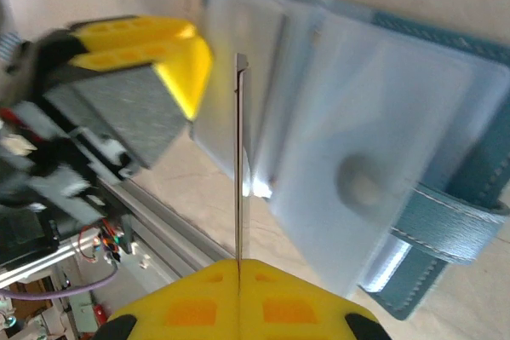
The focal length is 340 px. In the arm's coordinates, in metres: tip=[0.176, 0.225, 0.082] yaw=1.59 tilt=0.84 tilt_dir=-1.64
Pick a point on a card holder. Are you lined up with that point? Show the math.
Card holder: pixel (391, 100)
Where the gripper would land if lowered straight down: (348, 203)
Gap right in the image ≈ 0.007 m
Gap up in the image ≈ 0.040 m
Image right, in the arm's axes = (cos(yaw), sin(yaw)) = (cos(1.59), sin(1.59)) = (-0.019, 1.000)
Image up, in the arm's axes = (-sin(yaw), cos(yaw)) = (-1.000, -0.019)
Move = gap right * image right + gap up * image up = 0.007 * (-0.019, 1.000) + 0.040 * (-1.000, -0.019) = (-0.040, 0.006) m
Target = tip + move = (0.176, 0.225) + (-0.040, 0.006) = (0.136, 0.231) m
Distance to move = sqrt((-0.040)^2 + 0.006^2) = 0.040 m
Lined up (within 0.02 m)? 0.040 >= 0.02, so no
